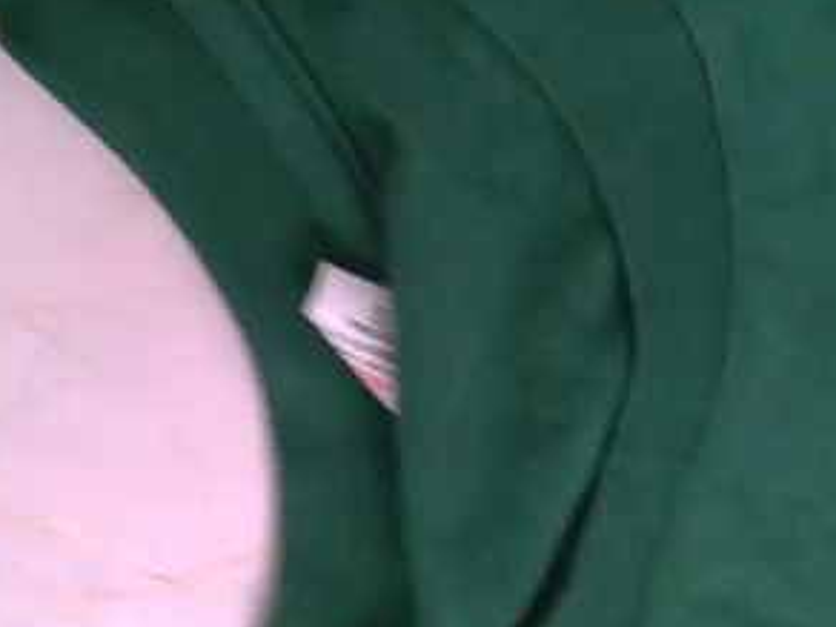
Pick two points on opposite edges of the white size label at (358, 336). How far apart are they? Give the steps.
True span ≈ 1.1 cm
Endpoints: (338, 354), (390, 309)
Apparent span = √((390 − 338)² + (354 − 309)²) = 69 px
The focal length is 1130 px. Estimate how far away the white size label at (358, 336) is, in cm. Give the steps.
Depth = focal length × true span ÷ apparent span = 1130 × 1.1 ÷ 69 = 18.0 cm
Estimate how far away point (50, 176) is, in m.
0.167
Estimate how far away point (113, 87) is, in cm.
16.2
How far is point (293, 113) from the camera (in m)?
0.168
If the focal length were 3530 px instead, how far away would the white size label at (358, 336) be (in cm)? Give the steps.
Depth = focal length × true span ÷ apparent span = 3530 × 1.1 ÷ 69 = 56.3 cm
